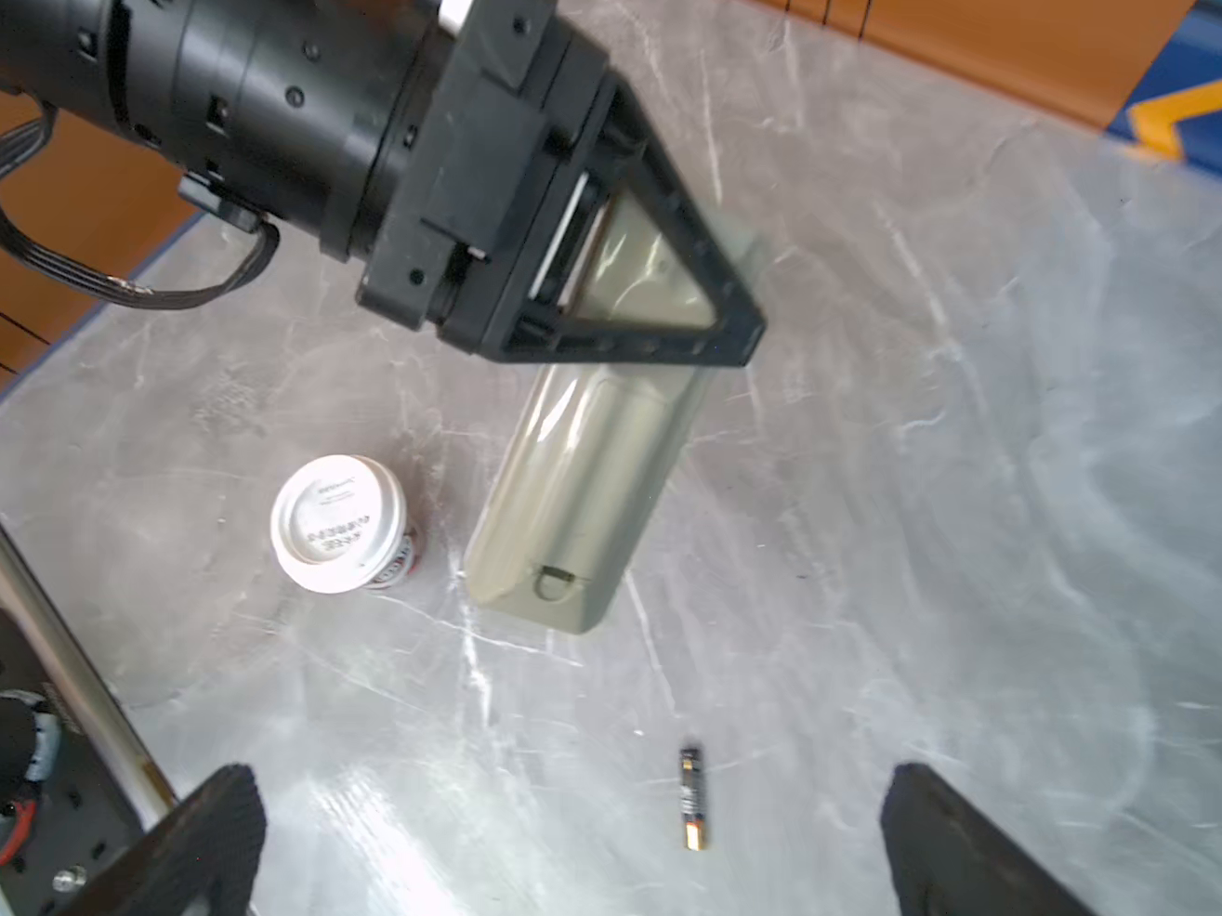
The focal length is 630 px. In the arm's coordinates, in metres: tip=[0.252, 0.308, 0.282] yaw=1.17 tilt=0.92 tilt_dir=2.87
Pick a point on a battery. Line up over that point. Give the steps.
Battery: pixel (688, 752)
Going straight down, the gripper lands at: (658, 766)
Offset right in the image ≈ 0.016 m
Offset up in the image ≈ 0.006 m
Image right, in the arm's axes = (cos(yaw), sin(yaw)) = (cos(1.17), sin(1.17)) = (0.390, 0.921)
Image up, in the arm's axes = (-sin(yaw), cos(yaw)) = (-0.921, 0.390)
Move = offset right × image right + offset up × image up = 0.016 × (0.390, 0.921) + 0.006 × (-0.921, 0.390) = (0.001, 0.017) m
Goal = tip + move = (0.252, 0.308) + (0.001, 0.017) = (0.253, 0.325) m
Distance to move = √(0.001² + 0.017²) = 0.017 m
Lined up already (within 0.02 m)? 0.017 < 0.02, so yes
